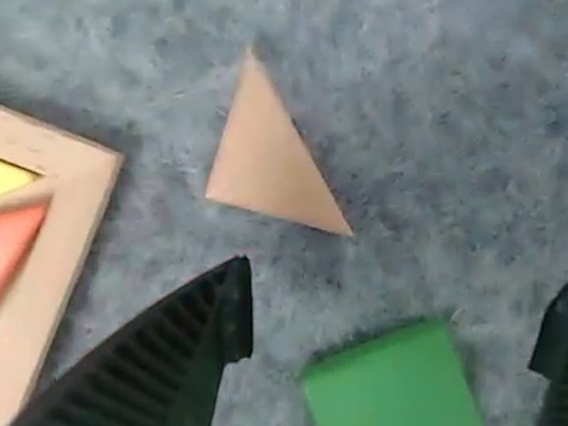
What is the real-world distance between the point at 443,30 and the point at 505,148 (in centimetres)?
3.2

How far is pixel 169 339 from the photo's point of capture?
0.342 feet

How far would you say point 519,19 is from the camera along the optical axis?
0.152 m

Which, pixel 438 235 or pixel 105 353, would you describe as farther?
pixel 438 235

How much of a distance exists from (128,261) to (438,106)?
81 millimetres

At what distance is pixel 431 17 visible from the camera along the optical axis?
0.151 metres

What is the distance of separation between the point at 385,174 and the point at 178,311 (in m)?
0.066

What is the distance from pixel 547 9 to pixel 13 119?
12.4cm

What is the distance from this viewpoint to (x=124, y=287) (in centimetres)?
15.4

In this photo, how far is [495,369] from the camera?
16.3 centimetres

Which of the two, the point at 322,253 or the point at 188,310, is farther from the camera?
the point at 322,253

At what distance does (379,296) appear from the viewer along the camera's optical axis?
0.158 meters

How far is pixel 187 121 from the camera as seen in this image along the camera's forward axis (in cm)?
15.0

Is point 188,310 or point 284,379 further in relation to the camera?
point 284,379

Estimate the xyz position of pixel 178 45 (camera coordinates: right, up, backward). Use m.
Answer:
(-0.024, 0.039, -0.147)

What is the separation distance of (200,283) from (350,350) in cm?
5.5

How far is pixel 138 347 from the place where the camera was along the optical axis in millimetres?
101

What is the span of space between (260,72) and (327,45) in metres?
0.017

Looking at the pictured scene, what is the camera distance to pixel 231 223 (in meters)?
0.153

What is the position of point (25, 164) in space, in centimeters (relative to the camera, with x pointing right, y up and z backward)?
(-5.6, 1.1, -14.0)

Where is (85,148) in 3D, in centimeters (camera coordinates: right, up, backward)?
(-4.3, 1.4, -14.0)
